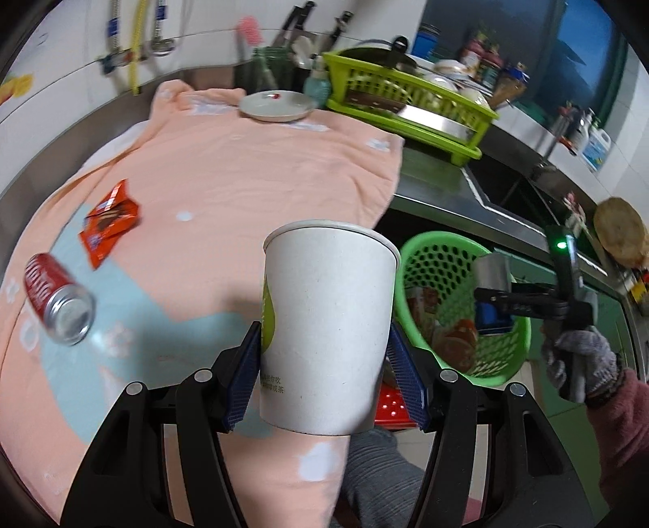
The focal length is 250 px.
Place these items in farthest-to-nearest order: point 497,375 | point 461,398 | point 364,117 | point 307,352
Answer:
point 364,117 → point 497,375 → point 307,352 → point 461,398

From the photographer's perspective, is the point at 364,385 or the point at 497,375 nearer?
the point at 364,385

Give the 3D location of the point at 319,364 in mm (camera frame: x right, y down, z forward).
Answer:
(-3, 37, 87)

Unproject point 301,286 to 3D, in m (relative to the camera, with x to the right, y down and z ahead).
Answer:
(-0.009, 0.009, 0.094)

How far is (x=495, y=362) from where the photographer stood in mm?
324

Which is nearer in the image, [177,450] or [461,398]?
[461,398]

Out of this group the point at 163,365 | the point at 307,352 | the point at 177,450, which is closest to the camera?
the point at 307,352

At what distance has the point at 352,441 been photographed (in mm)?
271

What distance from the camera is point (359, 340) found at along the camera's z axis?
92 millimetres

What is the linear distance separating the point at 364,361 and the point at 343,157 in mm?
387

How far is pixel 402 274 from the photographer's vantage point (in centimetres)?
32.8

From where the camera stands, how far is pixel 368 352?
0.308 ft

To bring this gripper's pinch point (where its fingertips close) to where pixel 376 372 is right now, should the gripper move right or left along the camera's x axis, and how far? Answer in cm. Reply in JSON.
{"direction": "right", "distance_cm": 2.1}

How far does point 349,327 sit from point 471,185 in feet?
1.825

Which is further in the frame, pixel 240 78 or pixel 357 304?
pixel 240 78

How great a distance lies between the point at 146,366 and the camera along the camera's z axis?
164 millimetres

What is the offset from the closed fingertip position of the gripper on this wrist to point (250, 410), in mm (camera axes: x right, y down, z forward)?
(-60, 82, 37)

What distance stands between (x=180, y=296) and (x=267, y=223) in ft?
0.431

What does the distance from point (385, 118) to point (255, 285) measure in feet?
1.493

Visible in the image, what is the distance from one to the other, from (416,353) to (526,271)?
0.608m

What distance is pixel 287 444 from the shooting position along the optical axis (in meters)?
0.155

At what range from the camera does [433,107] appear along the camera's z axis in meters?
0.442

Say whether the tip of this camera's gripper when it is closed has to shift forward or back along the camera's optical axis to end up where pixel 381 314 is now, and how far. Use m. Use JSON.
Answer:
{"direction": "back", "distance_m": 0.029}

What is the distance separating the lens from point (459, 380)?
70 mm

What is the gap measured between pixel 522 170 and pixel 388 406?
980 mm

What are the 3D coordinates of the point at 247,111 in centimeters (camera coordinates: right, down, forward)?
(-17.6, -33.9, 46.7)

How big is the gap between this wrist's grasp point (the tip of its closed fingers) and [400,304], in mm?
193
